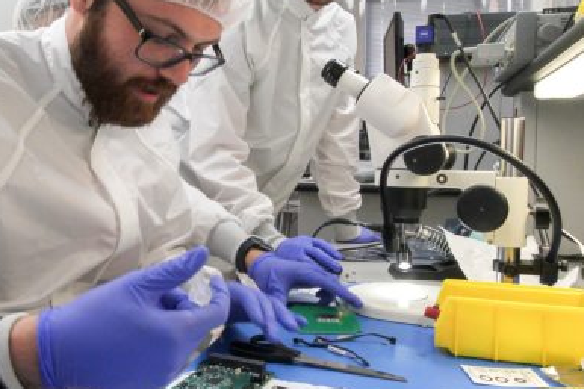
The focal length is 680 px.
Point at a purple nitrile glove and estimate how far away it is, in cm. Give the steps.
Position in the image: (129, 330)
Endpoints: (41, 371), (227, 288)
Apparent size = √((227 − 41)² + (371 − 288)²) = 204 px
Real size ≈ 19.4 cm
Distance = focal length × real size ÷ apparent size = 680 × 19.4 ÷ 204 = 64.7 cm
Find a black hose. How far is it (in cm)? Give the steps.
Position in the image: (503, 155)
Endpoints: (389, 155), (560, 223)
Apparent size = √((560 − 389)² + (223 − 155)²) = 184 px
Real size ≈ 25.0 cm
Distance = focal length × real size ÷ apparent size = 680 × 25.0 ÷ 184 = 92.4 cm
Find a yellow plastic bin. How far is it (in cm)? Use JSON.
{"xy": [521, 323], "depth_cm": 78.6}
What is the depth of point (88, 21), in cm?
87.7
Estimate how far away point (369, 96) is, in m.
1.036
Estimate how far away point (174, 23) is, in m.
0.867
